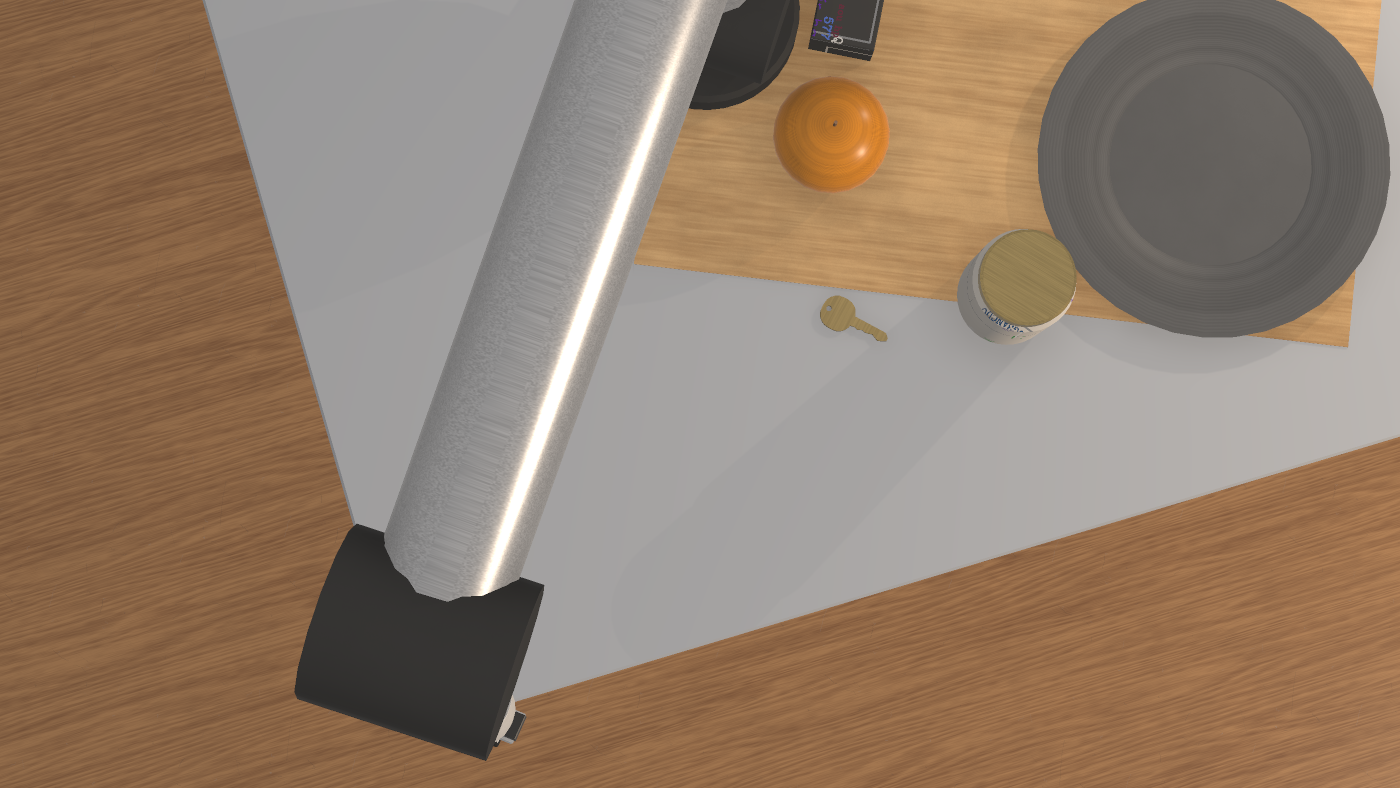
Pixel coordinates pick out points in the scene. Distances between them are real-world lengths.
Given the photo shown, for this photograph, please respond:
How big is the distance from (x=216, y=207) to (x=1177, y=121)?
1.142 metres

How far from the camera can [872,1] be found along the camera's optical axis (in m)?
1.723

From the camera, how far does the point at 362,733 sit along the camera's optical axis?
8.138ft

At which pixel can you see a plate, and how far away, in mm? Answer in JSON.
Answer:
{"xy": [1214, 164], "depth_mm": 1751}

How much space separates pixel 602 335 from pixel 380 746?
124.5cm

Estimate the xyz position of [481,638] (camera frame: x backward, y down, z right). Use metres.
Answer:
(-1.301, 0.131, -0.117)

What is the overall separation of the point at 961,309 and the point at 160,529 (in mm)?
1084

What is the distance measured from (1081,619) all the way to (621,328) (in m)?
0.922

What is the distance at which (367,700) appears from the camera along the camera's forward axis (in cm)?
131.3

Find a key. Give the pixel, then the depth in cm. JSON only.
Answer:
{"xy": [846, 318], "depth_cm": 174.1}

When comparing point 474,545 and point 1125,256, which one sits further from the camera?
point 1125,256

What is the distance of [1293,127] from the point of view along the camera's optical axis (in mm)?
1753

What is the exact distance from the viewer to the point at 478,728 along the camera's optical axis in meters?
1.307

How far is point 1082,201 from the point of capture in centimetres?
174.0

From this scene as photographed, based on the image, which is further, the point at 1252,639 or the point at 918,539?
the point at 1252,639

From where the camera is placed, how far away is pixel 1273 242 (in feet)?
5.732

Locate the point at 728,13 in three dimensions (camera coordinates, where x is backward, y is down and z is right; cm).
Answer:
(-162.1, -25.4, 1.9)

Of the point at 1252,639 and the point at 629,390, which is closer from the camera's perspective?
the point at 629,390

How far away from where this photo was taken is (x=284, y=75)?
5.751 ft
